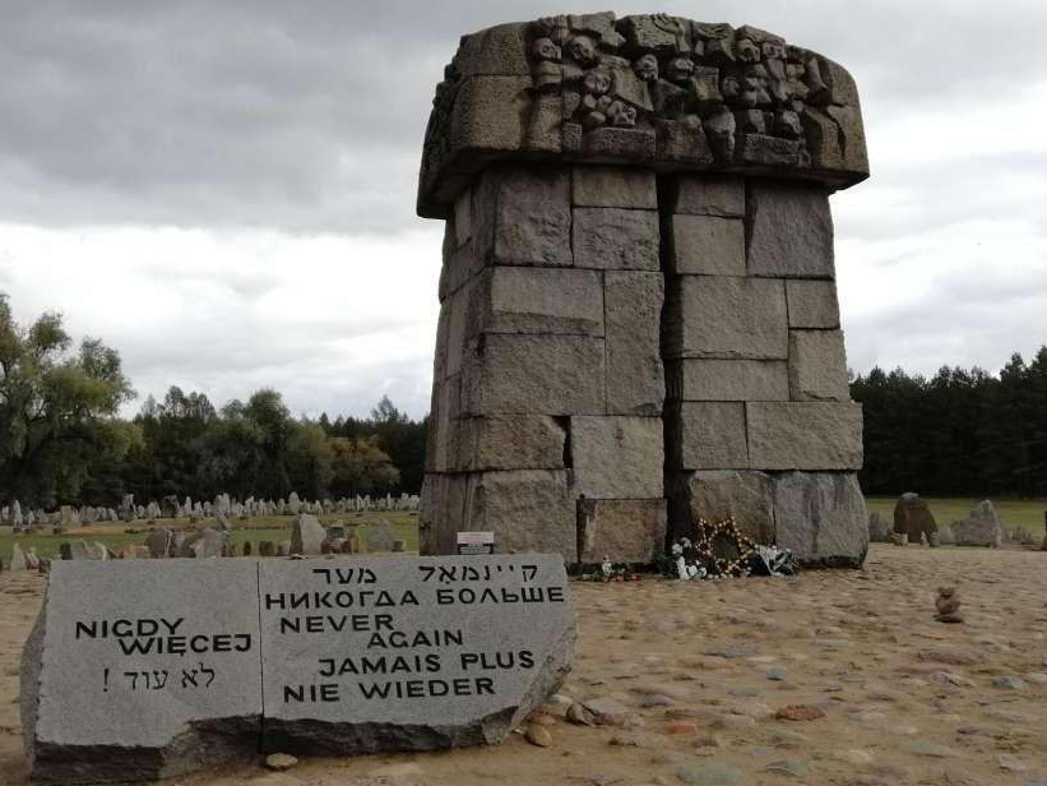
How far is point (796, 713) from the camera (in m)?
4.574
